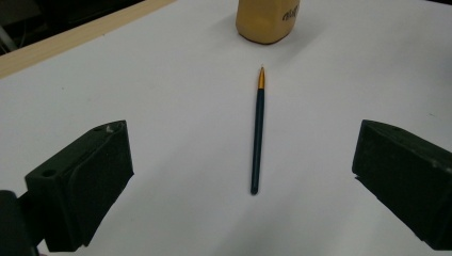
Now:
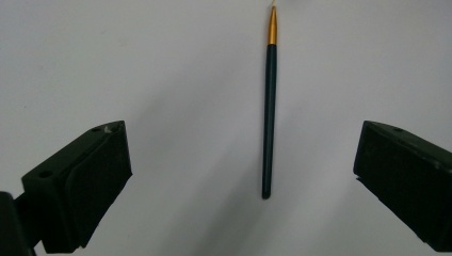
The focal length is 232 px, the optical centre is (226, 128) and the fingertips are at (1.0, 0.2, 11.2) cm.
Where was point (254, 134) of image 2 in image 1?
[244, 147]
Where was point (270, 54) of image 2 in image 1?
[259, 95]
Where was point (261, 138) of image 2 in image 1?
[251, 149]
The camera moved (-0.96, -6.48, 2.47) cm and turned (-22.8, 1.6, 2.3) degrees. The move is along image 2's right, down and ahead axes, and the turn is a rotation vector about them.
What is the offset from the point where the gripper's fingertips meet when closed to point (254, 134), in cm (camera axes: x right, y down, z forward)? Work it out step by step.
In image 1: (244, 147)
Lens distortion: small
Without the rotation = (244, 147) rotated by (22.8, -1.6, -2.3) degrees = (237, 51)
Parallax in y = 51 − 134 = -83 px
Pixels from centre = 51 − 128 = -77 px
Depth = (focal length × move down − pixels from centre × move ahead) ÷ parallax = (232 × (-6.48) − (-77) × 2.47) ÷ (-83) = (-1503.36 − (-190.19)) ÷ (-83) = -1313.17 ÷ (-83) = 15.8 cm
Right of the camera = (x − centre x) × depth ÷ focal length = (254 − 226) × 15.8 ÷ 232 = 1.9 cm
Down from the camera = (y − centre y) × depth ÷ focal length = (134 − 128) × 15.8 ÷ 232 = 0.4 cm
From the fingertips = (right, down, depth) − fingertips = (1.9, 0.4, 15.8) − (1.0, 0.2, 11.2) = (0.9, 0.2, 4.6) cm
Between the fingers? no
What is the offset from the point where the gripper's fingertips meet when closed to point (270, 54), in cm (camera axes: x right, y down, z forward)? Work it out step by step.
In image 1: (259, 95)
Lens distortion: small
Without the rotation = (259, 95) rotated by (22.8, -1.6, -2.3) degrees = (253, -12)
Parallax in y = -12 − 54 = -66 px
Pixels from centre = -12 − 128 = -140 px
Depth = (focal length × move down − pixels from centre × move ahead) ÷ parallax = (232 × (-6.48) − (-140) × 2.47) ÷ (-66) = (-1503.36 − (-345.8)) ÷ (-66) = -1157.56 ÷ (-66) = 17.5 cm
Right of the camera = (x − centre x) × depth ÷ focal length = (270 − 226) × 17.5 ÷ 232 = 3.3 cm
Down from the camera = (y − centre y) × depth ÷ focal length = (54 − 128) × 17.5 ÷ 232 = -5.6 cm
From the fingertips = (right, down, depth) − fingertips = (3.3, -5.6, 17.5) − (1.0, 0.2, 11.2) = (2.3, -5.8, 6.3) cm
Between the fingers? no
